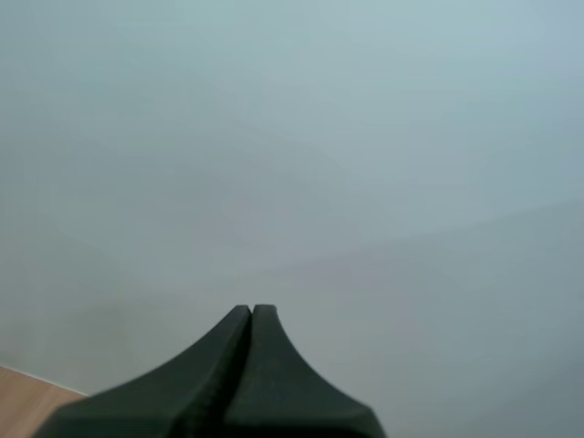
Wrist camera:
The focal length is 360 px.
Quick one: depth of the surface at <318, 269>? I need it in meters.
0.362m

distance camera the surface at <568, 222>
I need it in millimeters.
313mm

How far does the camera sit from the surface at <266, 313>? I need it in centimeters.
11.1cm

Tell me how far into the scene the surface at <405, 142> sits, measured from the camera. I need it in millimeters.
300mm

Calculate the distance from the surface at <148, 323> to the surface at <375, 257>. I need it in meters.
0.279m

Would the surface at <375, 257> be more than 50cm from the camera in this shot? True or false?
false

